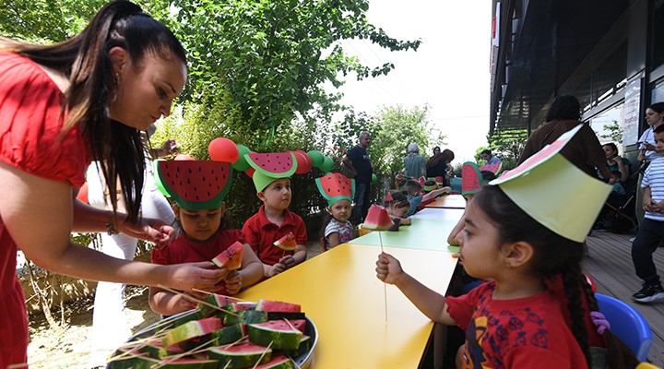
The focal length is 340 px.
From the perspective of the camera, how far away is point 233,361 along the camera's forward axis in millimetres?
979

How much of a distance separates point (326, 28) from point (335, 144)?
2831 mm

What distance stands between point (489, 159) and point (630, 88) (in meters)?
6.10

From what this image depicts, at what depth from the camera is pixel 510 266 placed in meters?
1.19

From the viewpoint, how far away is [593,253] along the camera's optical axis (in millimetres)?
5668

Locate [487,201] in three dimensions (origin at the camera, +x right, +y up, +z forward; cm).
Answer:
(57, -6, 126)

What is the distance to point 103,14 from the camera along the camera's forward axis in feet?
3.73

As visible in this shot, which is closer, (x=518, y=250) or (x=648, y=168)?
(x=518, y=250)

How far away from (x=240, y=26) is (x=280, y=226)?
3495 millimetres

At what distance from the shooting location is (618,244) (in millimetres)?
6281

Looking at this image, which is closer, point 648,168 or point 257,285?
point 257,285

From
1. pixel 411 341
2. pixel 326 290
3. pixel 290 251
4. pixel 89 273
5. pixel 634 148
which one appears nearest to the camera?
pixel 89 273

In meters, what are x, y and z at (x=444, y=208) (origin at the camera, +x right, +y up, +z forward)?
(1.91, -0.40, 5.77)

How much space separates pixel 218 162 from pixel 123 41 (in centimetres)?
109

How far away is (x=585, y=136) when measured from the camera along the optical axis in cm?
409

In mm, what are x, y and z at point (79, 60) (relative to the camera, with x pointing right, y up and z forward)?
(-760, 374, 1029)

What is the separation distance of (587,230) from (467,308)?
642 mm

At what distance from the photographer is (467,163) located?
14.0ft

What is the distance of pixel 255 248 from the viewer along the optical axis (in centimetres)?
319

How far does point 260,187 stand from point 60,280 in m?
2.71

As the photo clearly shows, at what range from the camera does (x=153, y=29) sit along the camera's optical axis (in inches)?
46.3

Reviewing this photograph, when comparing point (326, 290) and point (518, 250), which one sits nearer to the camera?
point (518, 250)

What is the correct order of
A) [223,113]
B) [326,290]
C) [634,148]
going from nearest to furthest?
[326,290] → [223,113] → [634,148]
